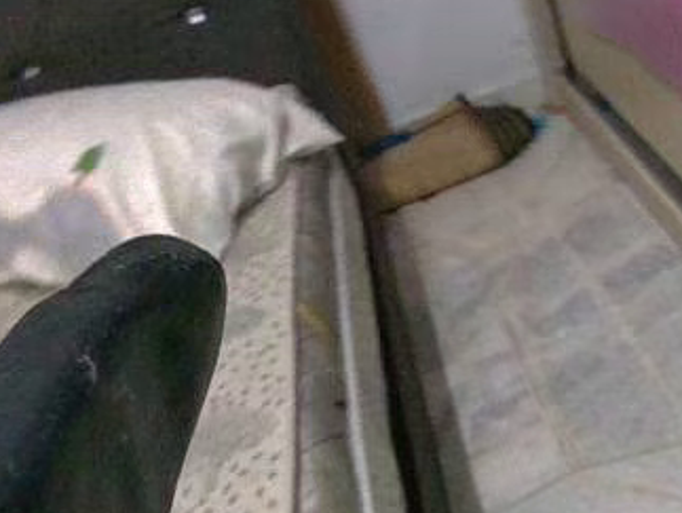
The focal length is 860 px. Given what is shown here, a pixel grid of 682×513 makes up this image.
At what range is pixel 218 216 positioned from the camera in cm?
93.1

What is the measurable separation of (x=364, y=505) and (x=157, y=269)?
602 millimetres

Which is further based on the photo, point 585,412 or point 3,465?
point 585,412

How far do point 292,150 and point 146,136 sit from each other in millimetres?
166

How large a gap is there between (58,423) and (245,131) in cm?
94.4

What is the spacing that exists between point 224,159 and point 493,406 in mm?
508

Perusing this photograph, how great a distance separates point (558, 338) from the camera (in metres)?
1.24

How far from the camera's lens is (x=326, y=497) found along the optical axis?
62.7cm

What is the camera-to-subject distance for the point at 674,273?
127.0cm

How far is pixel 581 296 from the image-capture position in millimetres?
1301

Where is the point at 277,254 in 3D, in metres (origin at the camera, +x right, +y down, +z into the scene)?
(-0.062, -0.002, 0.892)

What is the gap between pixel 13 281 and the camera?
1.03m

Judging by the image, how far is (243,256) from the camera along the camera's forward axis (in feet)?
2.98

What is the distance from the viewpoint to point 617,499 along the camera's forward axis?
986 millimetres

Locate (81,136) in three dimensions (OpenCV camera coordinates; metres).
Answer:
(-0.296, -0.139, 1.032)

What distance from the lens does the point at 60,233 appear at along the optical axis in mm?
1017

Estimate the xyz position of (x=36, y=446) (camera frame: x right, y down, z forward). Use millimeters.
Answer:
(-21, 14, 65)
